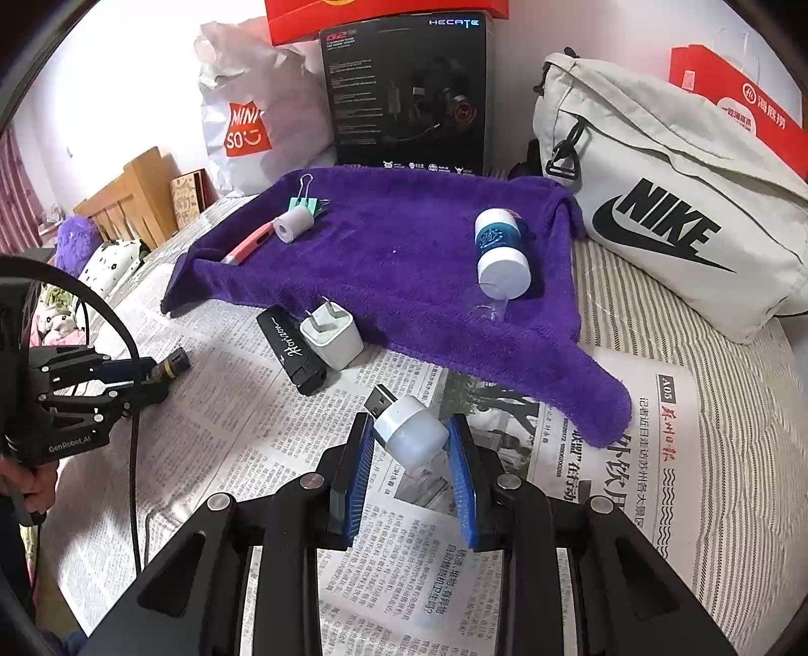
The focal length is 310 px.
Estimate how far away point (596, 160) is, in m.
0.202
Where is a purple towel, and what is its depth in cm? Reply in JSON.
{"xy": [405, 262], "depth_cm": 24.5}
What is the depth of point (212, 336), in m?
0.215
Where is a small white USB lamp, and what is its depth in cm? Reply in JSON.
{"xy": [411, 432], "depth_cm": 10.5}
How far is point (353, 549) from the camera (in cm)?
12.0
